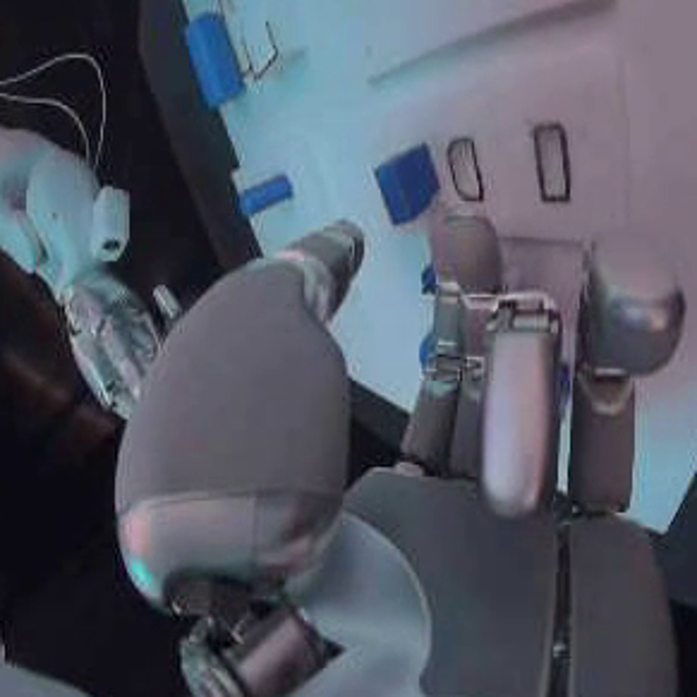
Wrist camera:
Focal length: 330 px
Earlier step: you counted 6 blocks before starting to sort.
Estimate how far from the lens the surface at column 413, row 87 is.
The surface at column 413, row 87 sits about 0.115 m away.
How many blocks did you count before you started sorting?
6 blocks
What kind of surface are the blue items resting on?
A pale, flat tabletop
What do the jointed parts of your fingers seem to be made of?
Metal and grey plastic
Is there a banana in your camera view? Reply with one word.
No
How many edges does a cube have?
12 edges
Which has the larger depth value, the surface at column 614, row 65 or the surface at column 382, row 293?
Probably the surface at column 382, row 293.
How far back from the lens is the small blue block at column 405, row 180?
It's about 0.119 m away.
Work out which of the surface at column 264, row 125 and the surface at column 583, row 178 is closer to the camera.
That's the surface at column 583, row 178.
